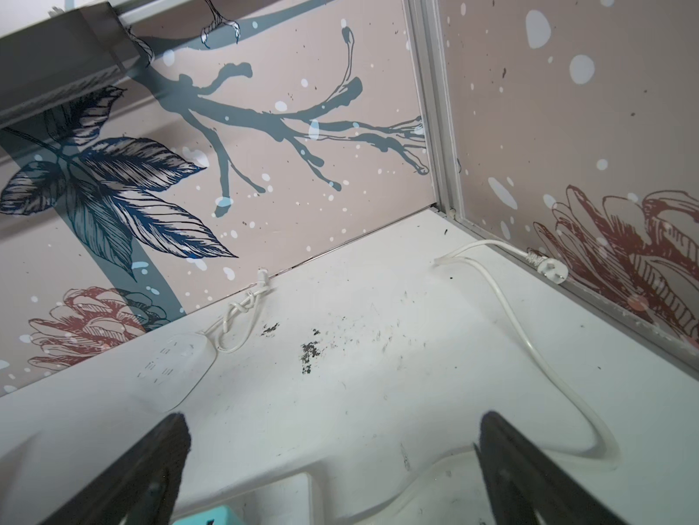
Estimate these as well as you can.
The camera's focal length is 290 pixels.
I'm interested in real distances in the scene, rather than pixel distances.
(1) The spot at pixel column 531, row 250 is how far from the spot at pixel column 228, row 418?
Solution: 45.7 cm
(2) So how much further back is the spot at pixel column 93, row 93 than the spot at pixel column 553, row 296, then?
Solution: 8.8 cm
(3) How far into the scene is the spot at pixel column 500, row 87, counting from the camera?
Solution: 37.3 cm
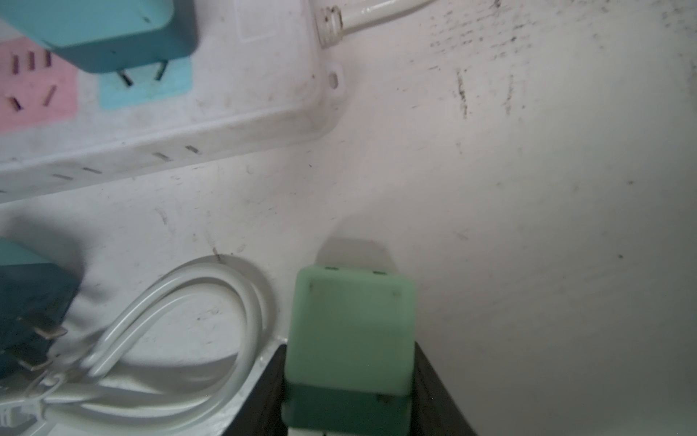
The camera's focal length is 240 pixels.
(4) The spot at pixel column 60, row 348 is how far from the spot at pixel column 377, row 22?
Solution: 19.8 cm
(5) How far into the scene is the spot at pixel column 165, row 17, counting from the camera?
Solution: 7.2 cm
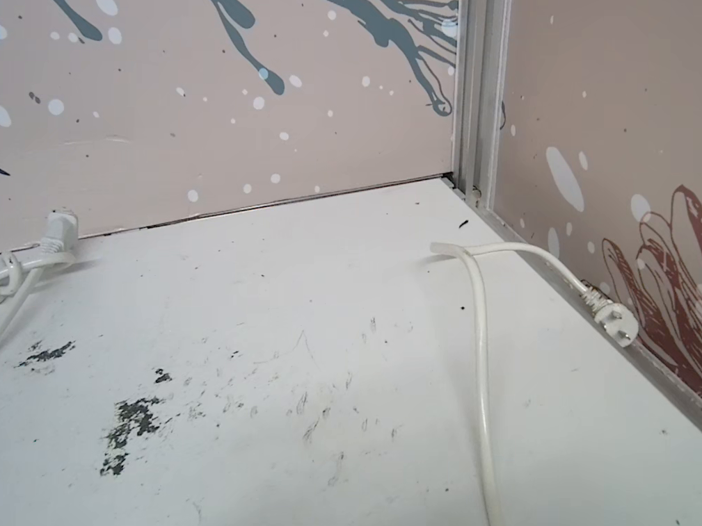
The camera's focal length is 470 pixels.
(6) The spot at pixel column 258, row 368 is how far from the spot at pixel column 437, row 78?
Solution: 34.5 cm
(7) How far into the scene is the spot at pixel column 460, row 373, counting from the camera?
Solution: 27.2 cm
